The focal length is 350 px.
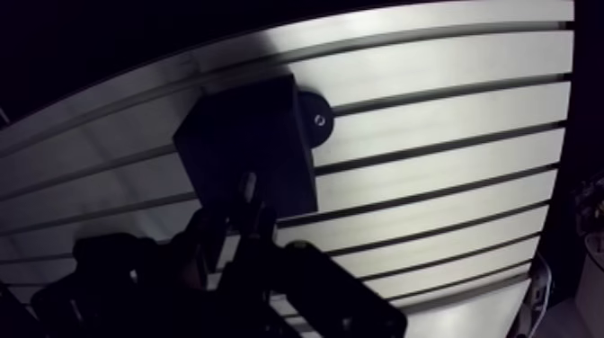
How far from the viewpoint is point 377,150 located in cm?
28.0

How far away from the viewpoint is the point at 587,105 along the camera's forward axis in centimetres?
122.8

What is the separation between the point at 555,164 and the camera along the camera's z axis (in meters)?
0.30

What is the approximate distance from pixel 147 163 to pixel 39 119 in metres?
0.12

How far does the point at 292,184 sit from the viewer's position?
8.43 inches

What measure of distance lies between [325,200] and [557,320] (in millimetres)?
2924

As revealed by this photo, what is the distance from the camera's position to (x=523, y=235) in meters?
0.34

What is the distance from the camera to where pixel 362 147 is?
27.9cm

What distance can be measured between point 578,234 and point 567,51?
199.8cm

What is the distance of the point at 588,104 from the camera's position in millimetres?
1226

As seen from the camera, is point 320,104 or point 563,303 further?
point 563,303

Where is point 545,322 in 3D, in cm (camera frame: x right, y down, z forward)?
(199.9, 116.7, 208.0)

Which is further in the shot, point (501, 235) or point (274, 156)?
point (501, 235)

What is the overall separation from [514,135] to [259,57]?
24.0 centimetres

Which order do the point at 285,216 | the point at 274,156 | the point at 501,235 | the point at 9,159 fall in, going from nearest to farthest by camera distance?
the point at 274,156 < the point at 285,216 < the point at 9,159 < the point at 501,235

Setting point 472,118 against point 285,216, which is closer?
point 285,216

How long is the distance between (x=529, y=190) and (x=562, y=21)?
0.588ft

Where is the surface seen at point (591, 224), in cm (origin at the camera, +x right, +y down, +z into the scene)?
(161.2, 25.2, 136.9)

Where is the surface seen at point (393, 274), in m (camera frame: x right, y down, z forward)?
(0.107, 0.109, 0.369)

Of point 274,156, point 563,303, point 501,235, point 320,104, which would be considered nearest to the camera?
point 274,156

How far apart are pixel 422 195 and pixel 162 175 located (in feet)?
0.79

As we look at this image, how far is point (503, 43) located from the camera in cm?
22.7

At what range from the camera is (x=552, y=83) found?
0.24m
